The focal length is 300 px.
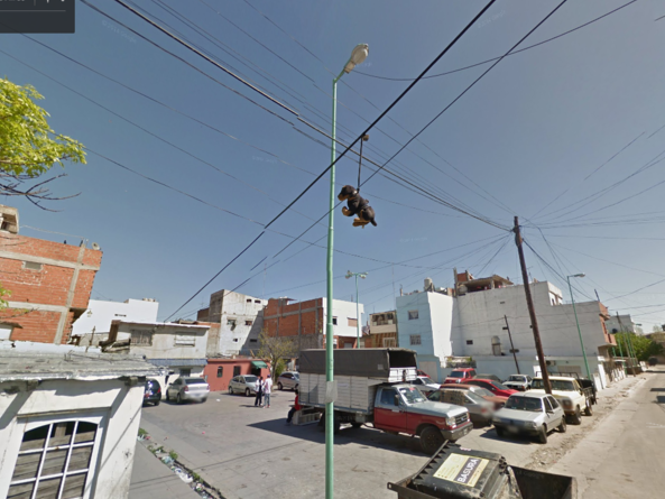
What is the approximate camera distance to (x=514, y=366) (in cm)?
3039

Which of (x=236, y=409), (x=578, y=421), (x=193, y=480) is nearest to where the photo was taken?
(x=193, y=480)

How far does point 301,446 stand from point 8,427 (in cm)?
820

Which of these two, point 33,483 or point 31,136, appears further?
point 31,136

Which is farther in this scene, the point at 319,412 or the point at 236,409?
the point at 236,409

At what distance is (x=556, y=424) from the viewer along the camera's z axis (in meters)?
11.3

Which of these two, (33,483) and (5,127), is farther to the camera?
(5,127)

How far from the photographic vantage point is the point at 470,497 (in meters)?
3.32

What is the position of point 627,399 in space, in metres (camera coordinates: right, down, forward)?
(21.80, 11.19, 20.56)

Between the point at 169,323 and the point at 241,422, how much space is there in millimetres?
17749

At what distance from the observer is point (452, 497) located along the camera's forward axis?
137 inches

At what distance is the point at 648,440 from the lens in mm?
10068

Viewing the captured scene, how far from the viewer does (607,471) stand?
735 centimetres

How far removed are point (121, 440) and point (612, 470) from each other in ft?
38.1

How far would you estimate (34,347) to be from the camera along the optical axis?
1374 centimetres

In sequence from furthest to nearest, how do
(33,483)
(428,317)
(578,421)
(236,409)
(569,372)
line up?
(428,317) → (569,372) → (236,409) → (578,421) → (33,483)

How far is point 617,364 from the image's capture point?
43157 mm

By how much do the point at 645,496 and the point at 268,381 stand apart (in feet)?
57.5

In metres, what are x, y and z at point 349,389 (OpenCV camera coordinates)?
(0.70, 5.74, 11.72)

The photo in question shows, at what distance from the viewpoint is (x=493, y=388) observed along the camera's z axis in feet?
54.6

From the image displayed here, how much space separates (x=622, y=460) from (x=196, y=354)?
30.1 metres

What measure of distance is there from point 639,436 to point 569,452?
4.24m

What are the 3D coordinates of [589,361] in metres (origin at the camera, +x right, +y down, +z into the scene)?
(25.96, 11.46, 28.47)
